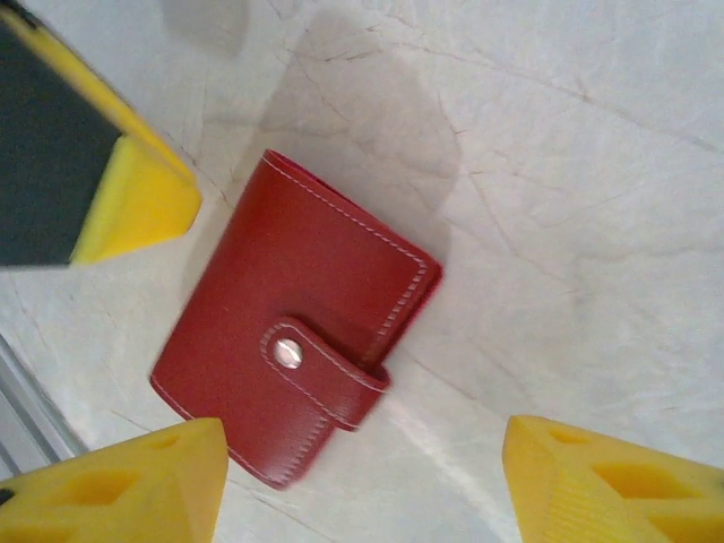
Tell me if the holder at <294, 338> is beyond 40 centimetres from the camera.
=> No
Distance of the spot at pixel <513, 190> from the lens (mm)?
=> 142 millimetres or so.
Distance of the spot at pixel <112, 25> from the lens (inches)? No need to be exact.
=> Looks like 8 inches.
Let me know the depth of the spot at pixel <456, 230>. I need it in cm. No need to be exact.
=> It's roughly 15 centimetres from the lens.
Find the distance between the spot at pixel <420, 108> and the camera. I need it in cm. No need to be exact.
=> The camera is 15 centimetres from the spot at pixel <420, 108>.
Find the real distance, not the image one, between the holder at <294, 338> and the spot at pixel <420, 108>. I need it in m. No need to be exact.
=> It's about 0.09 metres.
